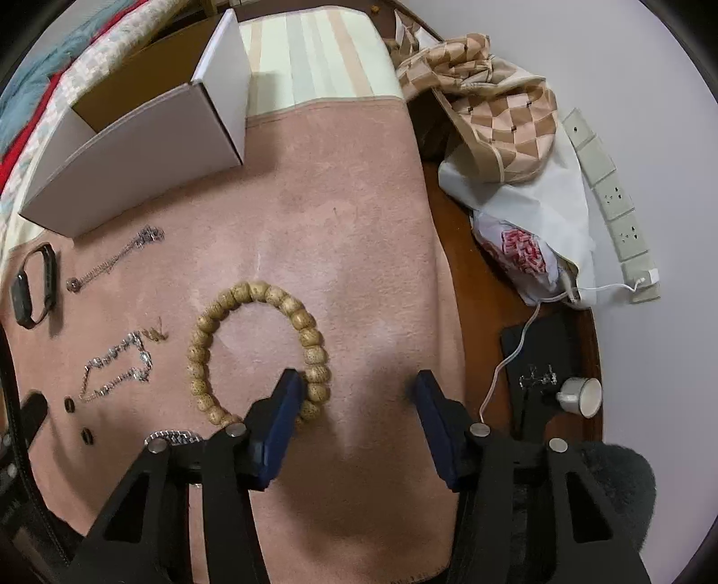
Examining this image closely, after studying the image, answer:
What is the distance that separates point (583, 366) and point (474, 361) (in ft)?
1.123

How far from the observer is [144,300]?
0.130 m

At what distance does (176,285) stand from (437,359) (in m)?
0.147

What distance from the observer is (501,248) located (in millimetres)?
480

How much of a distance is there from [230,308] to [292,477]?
0.092m

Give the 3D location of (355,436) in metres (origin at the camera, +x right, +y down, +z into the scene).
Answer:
(-0.001, 0.063, 0.123)

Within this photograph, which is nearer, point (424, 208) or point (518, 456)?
point (518, 456)

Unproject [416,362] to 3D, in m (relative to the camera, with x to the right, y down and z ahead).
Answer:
(0.029, 0.027, 0.130)

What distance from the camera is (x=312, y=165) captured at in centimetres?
14.5

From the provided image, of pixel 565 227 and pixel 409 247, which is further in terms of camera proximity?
pixel 565 227

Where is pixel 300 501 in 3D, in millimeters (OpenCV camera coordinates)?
(-29, 101, 115)

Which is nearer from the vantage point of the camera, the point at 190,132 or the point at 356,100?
the point at 190,132

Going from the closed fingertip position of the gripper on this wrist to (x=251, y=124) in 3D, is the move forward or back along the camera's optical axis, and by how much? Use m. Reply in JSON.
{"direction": "forward", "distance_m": 0.021}

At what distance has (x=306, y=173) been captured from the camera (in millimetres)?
144

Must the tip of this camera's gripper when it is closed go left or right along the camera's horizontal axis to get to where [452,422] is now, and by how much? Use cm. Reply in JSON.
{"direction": "right", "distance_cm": 3.0}

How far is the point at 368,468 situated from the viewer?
0.120 m

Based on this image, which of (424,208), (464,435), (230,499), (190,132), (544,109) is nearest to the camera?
(230,499)

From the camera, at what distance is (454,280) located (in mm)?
595

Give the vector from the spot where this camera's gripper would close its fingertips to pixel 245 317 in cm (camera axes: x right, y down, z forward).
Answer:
(-5.7, -3.0, 0.1)

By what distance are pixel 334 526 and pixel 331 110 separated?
252 mm

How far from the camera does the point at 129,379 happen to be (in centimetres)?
12.2

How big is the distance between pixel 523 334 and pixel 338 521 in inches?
22.92

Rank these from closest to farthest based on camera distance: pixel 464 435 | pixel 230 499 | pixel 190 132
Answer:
1. pixel 230 499
2. pixel 464 435
3. pixel 190 132

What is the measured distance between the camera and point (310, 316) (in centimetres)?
13.0

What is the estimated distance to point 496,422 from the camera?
0.530 meters

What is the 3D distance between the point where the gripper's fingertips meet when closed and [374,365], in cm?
1.1
